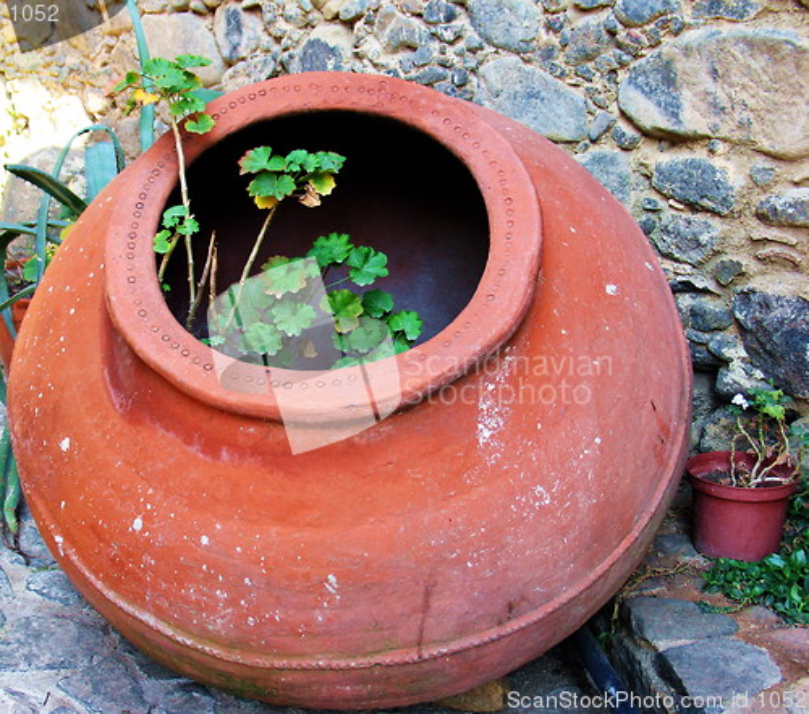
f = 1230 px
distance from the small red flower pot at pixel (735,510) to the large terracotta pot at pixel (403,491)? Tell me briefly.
They're about 0.73 meters apart.
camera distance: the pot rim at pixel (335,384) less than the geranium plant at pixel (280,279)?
yes
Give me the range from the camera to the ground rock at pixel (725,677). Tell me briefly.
It's about 1.72 meters away.
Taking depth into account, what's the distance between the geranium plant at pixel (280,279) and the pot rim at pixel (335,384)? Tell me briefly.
I get 0.31 meters.
